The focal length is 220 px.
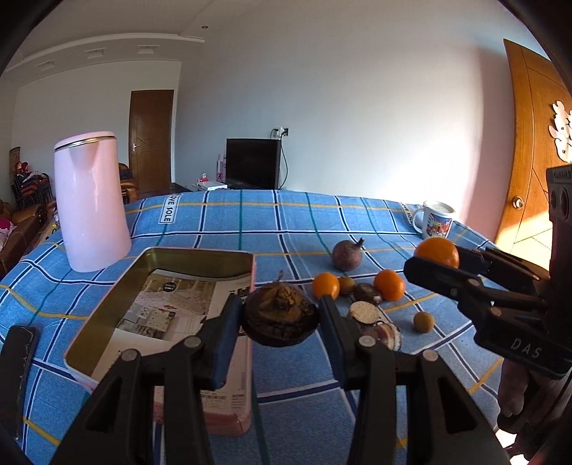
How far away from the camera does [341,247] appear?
1.059 ft

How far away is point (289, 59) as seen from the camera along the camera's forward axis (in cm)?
139.5

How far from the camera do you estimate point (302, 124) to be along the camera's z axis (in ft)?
5.075

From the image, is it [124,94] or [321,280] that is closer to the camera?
[321,280]

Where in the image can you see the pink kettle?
(91, 200)

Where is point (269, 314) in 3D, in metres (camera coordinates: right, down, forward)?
(-0.005, 0.034, 0.104)

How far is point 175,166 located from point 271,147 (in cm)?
315.2

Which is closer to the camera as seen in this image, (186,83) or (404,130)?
(404,130)

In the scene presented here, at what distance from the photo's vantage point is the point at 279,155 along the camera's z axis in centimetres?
161.7

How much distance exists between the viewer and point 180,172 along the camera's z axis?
3.740 meters

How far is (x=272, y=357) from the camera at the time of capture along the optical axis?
0.608 ft

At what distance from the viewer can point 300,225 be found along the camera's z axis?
17.98 inches

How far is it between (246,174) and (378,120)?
126.3 cm

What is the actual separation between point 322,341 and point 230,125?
2.595 meters

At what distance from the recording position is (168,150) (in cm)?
370.1

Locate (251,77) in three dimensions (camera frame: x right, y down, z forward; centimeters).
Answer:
(-29.3, -173.6, 177.3)

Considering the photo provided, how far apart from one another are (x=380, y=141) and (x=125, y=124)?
413.3cm

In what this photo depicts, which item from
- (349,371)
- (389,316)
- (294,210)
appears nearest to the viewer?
(349,371)
